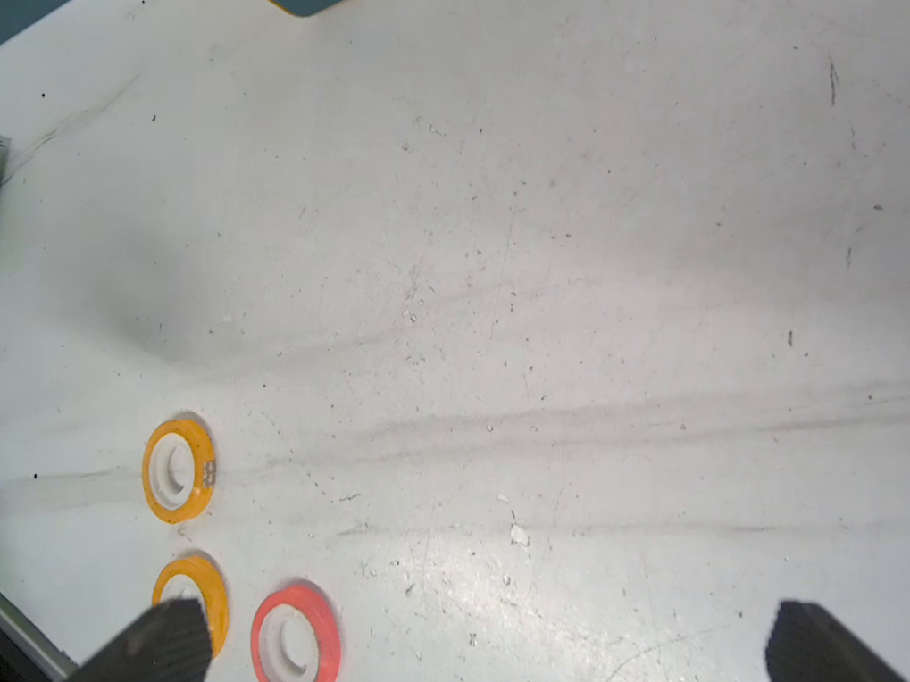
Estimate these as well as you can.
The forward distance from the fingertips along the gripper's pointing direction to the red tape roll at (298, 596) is 14 cm.
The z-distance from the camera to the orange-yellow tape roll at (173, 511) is 35 cm.
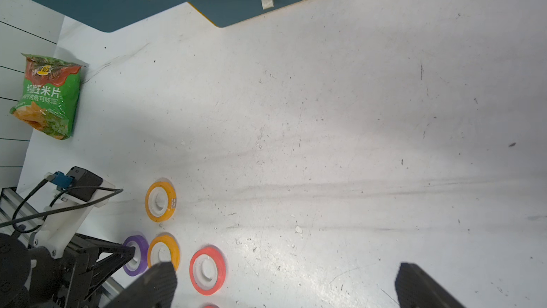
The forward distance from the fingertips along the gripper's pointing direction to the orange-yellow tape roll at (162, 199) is 21 cm.
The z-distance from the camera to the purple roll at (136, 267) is 35 cm.
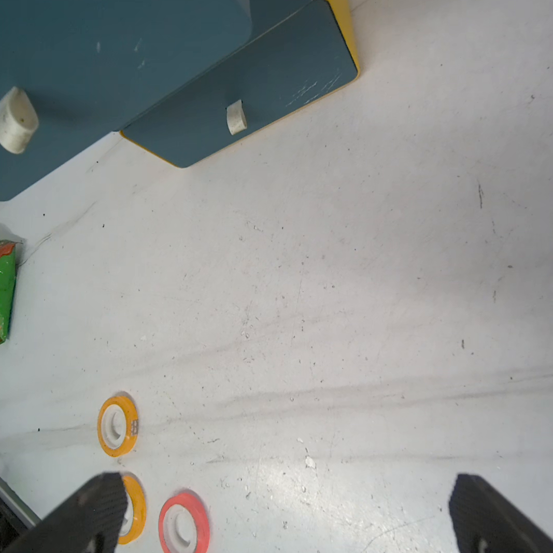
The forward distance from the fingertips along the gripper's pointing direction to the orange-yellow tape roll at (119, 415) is 21 cm.
